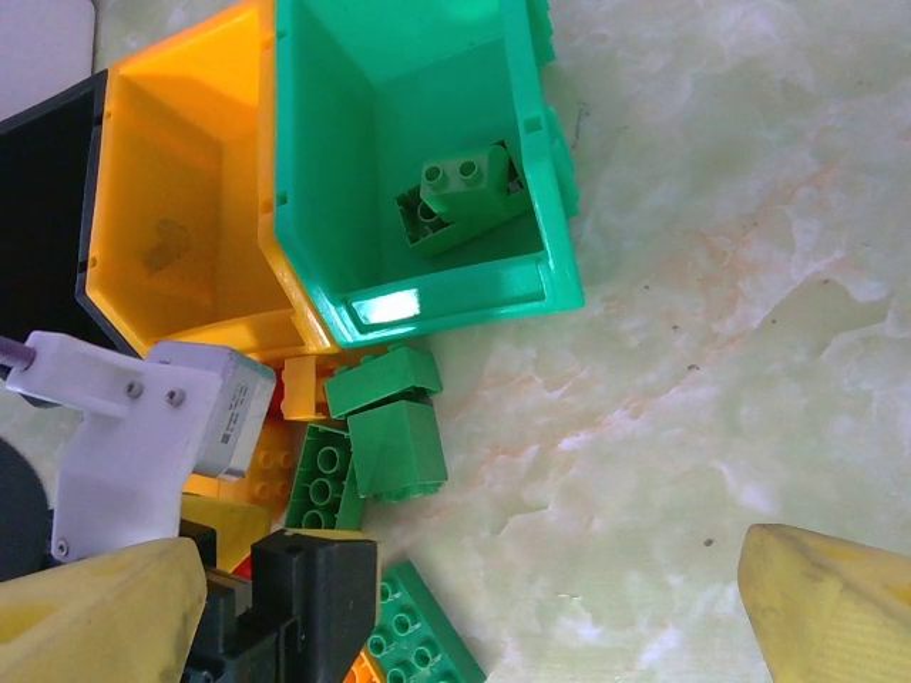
If the photo were read like a map with north at the top, which of the green brick located at 396,448 or the green lego located at 416,646 would be further south?
Answer:
The green lego.
Measuring x from the photo's centre, increasing to the left, is the orange-yellow container located at 185,207's horizontal error positive or negative?
Answer:
Positive.
